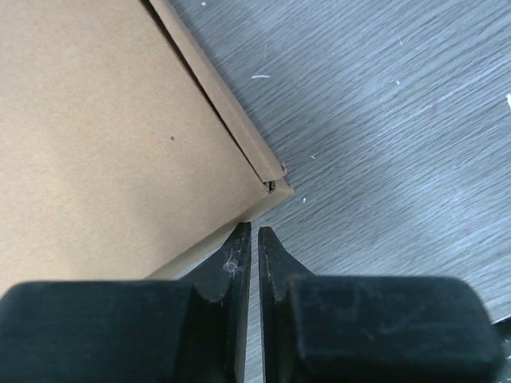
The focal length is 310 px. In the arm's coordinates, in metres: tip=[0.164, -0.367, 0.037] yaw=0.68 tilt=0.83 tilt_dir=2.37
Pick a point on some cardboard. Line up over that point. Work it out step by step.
Cardboard: at (136, 161)
Spot straight below the gripper: (257, 220)
Error right in the picture ≈ -0.062 m
Error up in the picture ≈ 0.032 m
Picture right, in the arm's axes = (cos(yaw), sin(yaw)) = (cos(0.68), sin(0.68)) = (0.778, 0.629)
Picture up, in the arm's axes = (-sin(yaw), cos(yaw)) = (-0.629, 0.778)
Move = error right × picture right + error up × picture up = -0.062 × (0.778, 0.629) + 0.032 × (-0.629, 0.778) = (-0.068, -0.014) m
New position = tip + move = (0.164, -0.367) + (-0.068, -0.014) = (0.096, -0.381) m
Length of the move = √((-0.068)² + (-0.014)²) = 0.069 m
Lined up already (within 0.02 m)? 0.069 ≥ 0.02, so no
